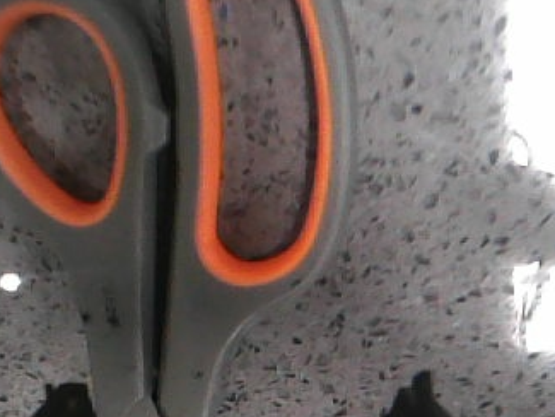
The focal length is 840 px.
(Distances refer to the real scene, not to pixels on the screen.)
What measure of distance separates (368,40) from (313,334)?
0.06m

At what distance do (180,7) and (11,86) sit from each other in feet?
0.13

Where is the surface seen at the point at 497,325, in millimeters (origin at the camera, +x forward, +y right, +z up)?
(171, 44, -23)

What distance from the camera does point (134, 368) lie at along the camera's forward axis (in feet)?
0.55

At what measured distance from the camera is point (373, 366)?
0.17 metres

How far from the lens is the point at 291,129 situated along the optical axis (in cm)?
16.6

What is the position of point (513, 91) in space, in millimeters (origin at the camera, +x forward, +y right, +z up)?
(160, 44, 22)

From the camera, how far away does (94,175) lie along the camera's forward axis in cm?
17.2

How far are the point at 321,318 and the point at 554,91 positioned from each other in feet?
0.21

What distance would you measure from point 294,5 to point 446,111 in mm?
35

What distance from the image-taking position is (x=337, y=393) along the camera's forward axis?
17.7 cm

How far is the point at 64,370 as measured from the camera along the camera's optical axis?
0.18 m

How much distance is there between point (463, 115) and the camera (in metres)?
0.16

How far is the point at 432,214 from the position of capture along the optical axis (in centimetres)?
16.7

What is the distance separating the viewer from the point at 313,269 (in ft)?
0.52

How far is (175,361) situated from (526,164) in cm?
7.8

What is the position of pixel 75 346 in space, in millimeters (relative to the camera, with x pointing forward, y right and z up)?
(180, -44, -30)

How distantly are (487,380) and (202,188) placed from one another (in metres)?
0.07
